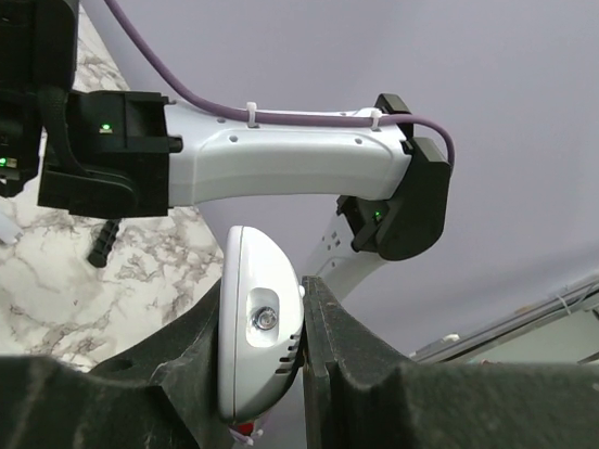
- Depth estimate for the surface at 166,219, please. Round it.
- 0.71 meters
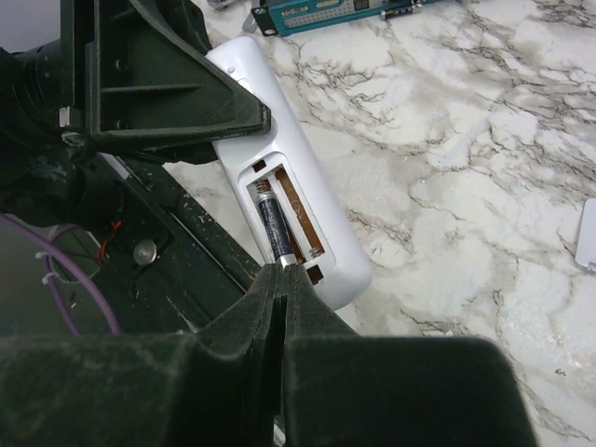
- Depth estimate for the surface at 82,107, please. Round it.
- 0.18 meters
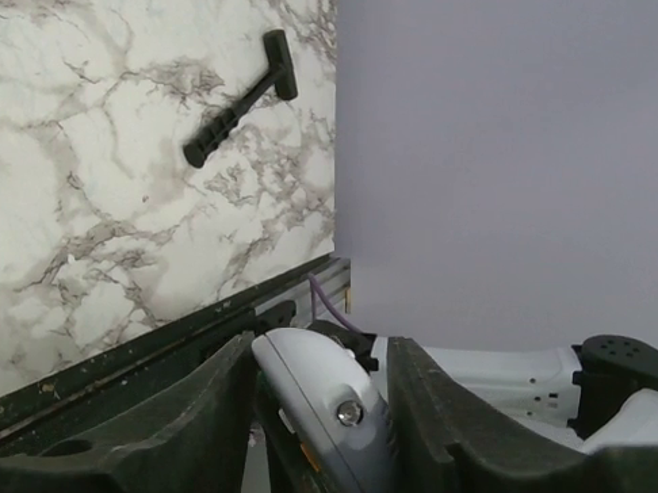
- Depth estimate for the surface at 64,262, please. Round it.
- 0.35 meters
